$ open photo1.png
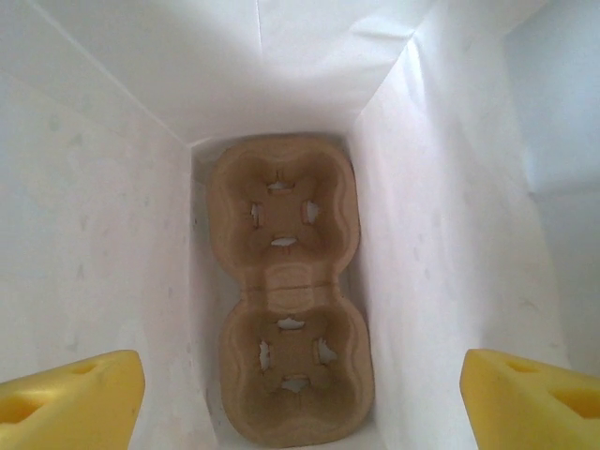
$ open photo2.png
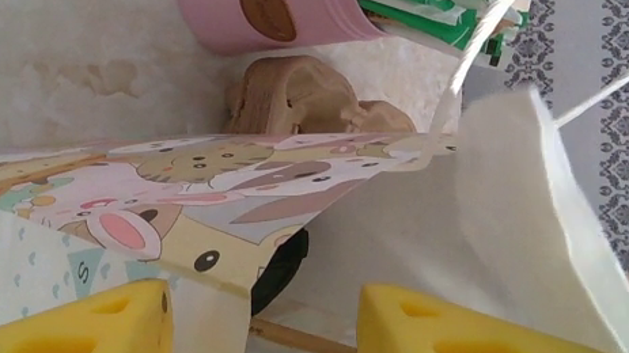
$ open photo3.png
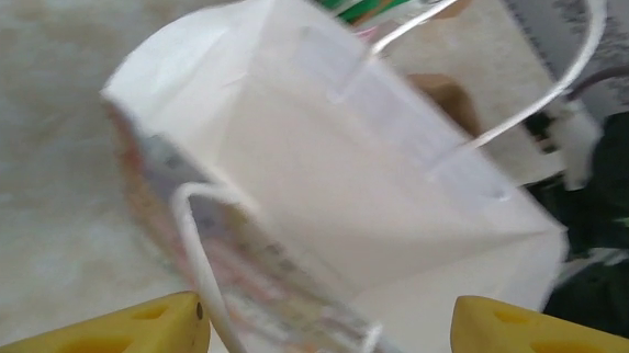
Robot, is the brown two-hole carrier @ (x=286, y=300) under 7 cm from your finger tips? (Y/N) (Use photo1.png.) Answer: N.
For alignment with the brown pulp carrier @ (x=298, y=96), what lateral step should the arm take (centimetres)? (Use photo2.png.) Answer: Right by 2.5 cm.
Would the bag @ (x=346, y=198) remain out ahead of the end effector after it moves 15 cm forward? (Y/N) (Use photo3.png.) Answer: Y.
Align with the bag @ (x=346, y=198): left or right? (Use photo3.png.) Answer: Right.
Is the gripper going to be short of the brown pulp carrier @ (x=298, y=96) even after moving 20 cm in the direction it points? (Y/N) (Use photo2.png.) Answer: Y.
